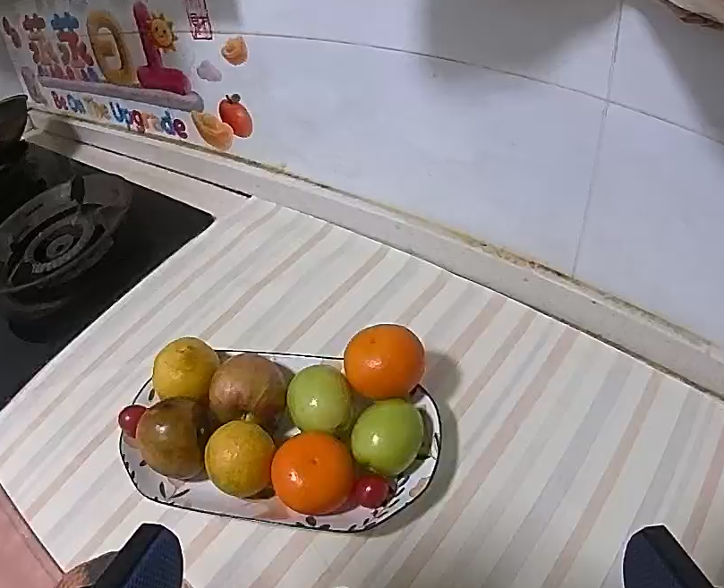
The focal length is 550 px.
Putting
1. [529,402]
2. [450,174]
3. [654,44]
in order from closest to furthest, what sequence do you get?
[654,44]
[529,402]
[450,174]

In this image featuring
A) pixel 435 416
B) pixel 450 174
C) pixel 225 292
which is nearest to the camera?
pixel 435 416

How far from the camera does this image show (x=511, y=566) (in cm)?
36.1

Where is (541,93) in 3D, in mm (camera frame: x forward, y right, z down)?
(404, 138, -163)

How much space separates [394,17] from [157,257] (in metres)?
0.405

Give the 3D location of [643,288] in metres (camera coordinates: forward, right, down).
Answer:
(0.455, 0.252, -0.011)

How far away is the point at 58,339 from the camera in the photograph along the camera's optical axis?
580mm

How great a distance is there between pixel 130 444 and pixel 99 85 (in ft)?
2.243

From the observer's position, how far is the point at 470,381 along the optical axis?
486mm

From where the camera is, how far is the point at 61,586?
37.4cm

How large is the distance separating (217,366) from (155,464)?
102 millimetres

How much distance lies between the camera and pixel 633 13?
314 mm

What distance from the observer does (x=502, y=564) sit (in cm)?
36.2

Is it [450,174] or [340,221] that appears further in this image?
[340,221]

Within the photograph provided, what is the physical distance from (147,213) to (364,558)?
568mm

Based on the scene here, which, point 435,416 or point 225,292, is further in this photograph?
point 225,292

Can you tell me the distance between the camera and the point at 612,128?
1.255ft

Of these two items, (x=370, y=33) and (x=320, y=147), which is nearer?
(x=370, y=33)

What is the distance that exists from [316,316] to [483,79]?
0.283m

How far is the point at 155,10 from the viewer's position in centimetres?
62.5

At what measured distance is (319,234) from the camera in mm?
658

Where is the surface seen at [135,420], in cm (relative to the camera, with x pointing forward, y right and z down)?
(43.4, -19.4, 10.1)

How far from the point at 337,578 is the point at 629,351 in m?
0.341
